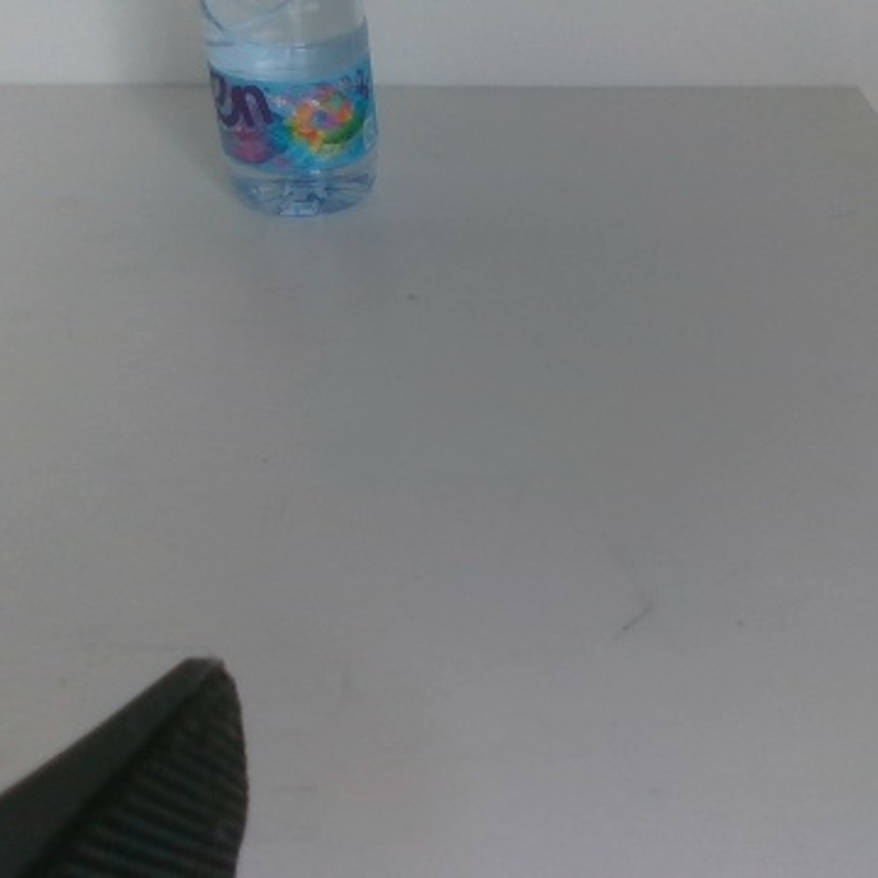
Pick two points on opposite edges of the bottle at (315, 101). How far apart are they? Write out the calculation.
Actual size: about 6.4 cm
Endpoints: (218, 112), (371, 95)
Size in the image = sqrt((371 - 218)^2 + (112 - 95)^2) = 154 px
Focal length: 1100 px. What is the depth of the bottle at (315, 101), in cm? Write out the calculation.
Depth = focal length * actual size / size in the image = 1100 * 6.4 / 154 = 45.7 cm
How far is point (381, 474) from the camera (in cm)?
34.5
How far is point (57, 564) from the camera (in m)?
0.310
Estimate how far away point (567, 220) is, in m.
0.483
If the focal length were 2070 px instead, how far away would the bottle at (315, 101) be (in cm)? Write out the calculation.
Depth = focal length * actual size / size in the image = 2070 * 6.4 / 154 = 86.0 cm
